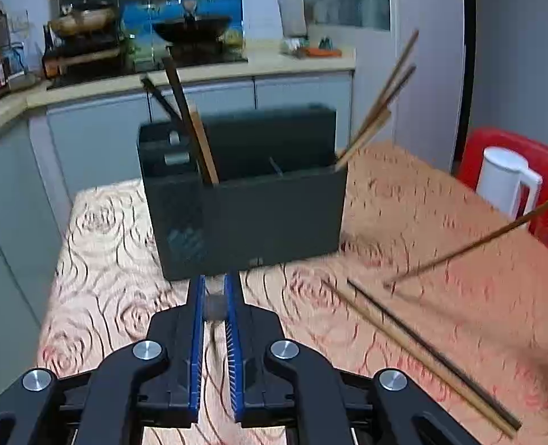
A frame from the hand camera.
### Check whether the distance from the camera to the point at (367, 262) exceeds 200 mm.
yes

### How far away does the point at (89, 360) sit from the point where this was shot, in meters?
0.28

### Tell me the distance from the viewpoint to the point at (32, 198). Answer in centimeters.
98

